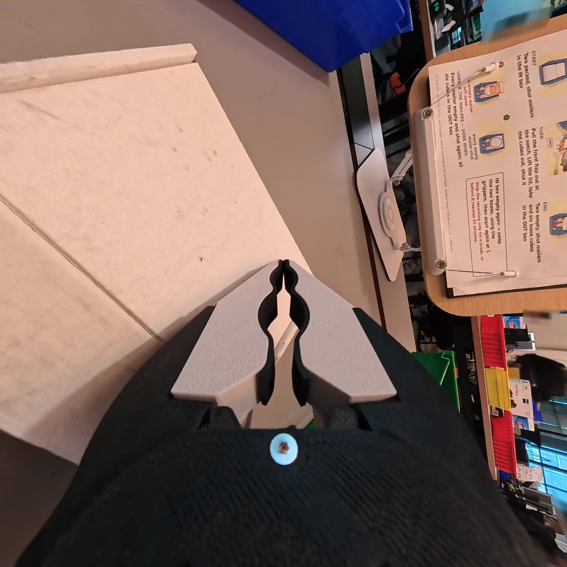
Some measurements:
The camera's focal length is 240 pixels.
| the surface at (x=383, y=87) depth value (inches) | 88.8 |
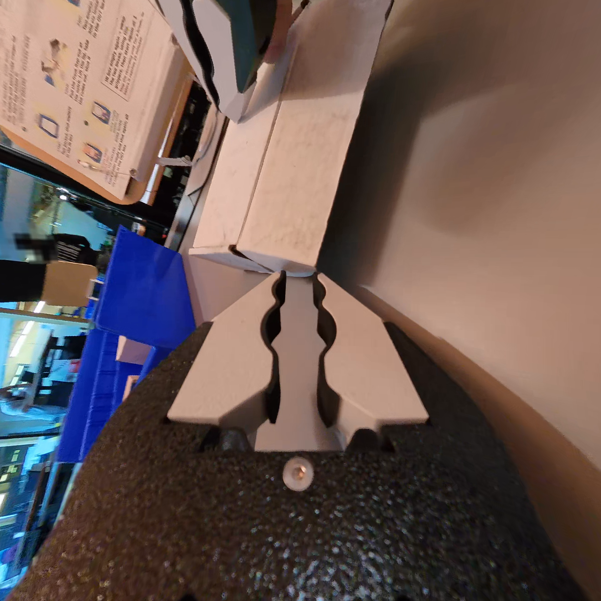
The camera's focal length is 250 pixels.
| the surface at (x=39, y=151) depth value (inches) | 16.4 |
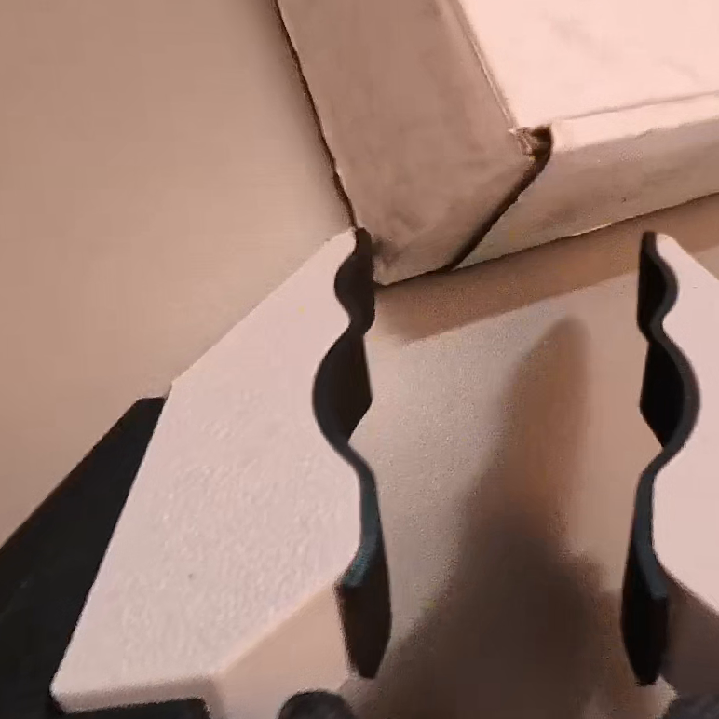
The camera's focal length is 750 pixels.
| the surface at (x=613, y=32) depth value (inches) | 4.8 |
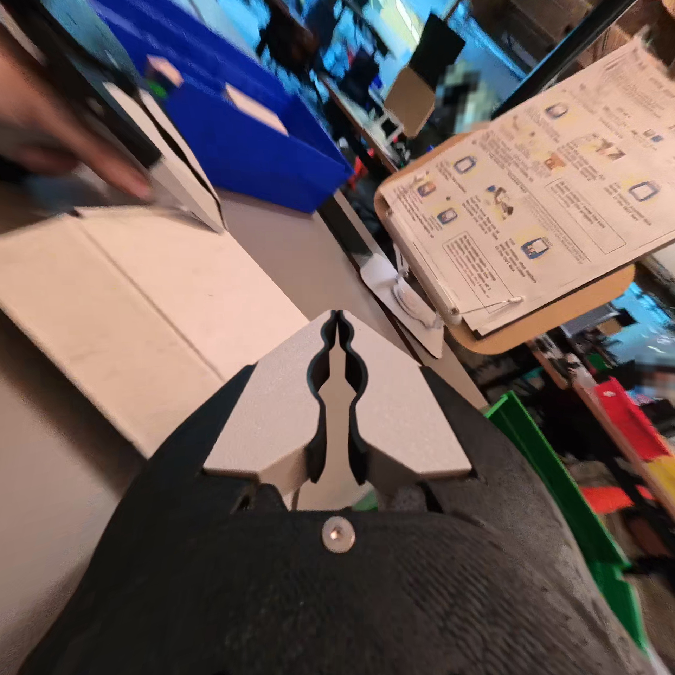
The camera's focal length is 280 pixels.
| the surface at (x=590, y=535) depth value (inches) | 12.8 |
